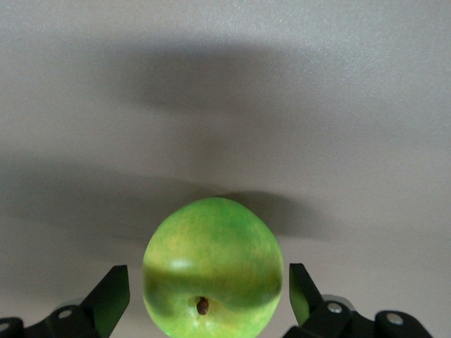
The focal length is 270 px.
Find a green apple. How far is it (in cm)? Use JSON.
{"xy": [213, 263], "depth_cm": 13.3}
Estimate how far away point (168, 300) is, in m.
0.140
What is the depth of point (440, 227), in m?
0.187
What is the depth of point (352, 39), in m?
0.148
